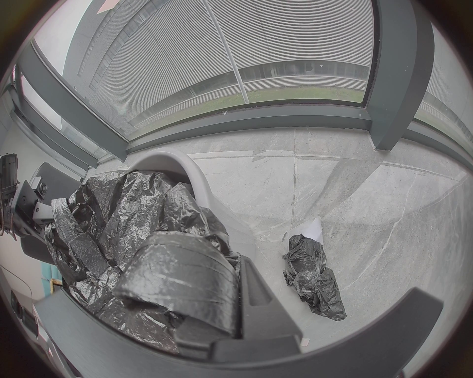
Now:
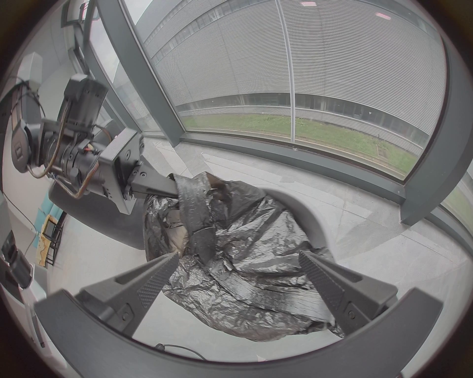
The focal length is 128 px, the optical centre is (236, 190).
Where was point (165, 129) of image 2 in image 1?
[110, 149]
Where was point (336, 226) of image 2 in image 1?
[291, 177]
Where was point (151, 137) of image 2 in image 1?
[105, 162]
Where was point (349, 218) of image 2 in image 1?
[305, 163]
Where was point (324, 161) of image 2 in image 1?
[258, 112]
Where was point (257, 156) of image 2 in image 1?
[193, 137]
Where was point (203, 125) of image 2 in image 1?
[139, 129]
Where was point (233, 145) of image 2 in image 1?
[168, 135]
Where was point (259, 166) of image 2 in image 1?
[196, 146]
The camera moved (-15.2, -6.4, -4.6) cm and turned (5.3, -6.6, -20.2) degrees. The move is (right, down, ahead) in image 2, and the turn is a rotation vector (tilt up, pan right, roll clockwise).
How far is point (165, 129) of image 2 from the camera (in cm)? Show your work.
In image 1: (110, 149)
Lens distortion: too large to triangulate
Depth by eye ≈ 81.6 cm
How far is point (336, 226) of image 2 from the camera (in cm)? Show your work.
In image 1: (291, 177)
Lens distortion: too large to triangulate
Depth by eye ≈ 34.5 cm
